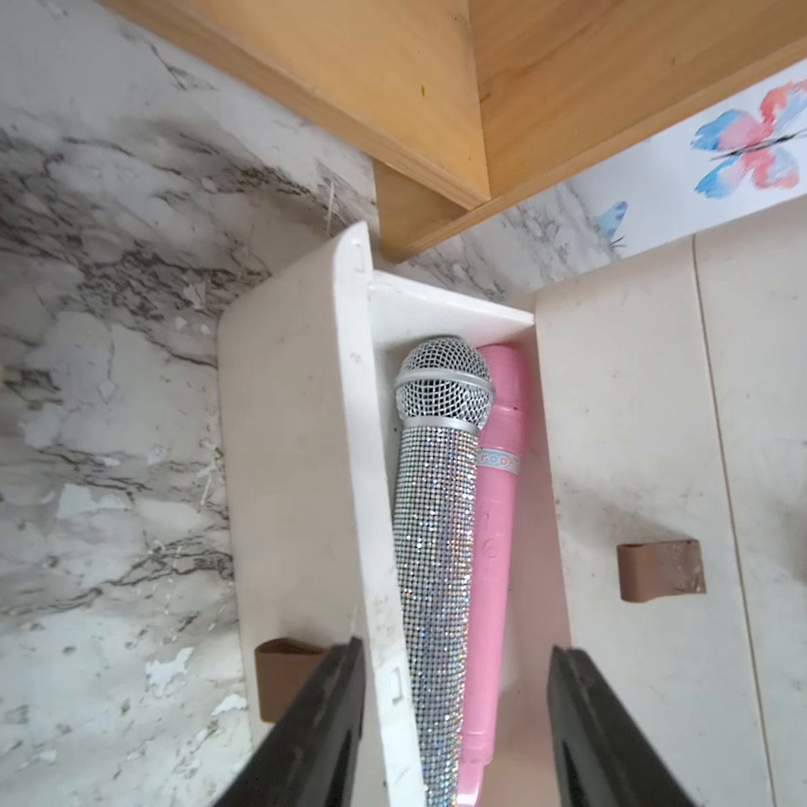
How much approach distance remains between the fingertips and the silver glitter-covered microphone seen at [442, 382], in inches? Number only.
5.2

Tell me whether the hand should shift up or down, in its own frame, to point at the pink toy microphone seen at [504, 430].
down

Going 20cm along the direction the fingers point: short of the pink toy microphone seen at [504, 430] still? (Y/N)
N

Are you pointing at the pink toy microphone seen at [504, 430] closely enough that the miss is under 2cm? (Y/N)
N

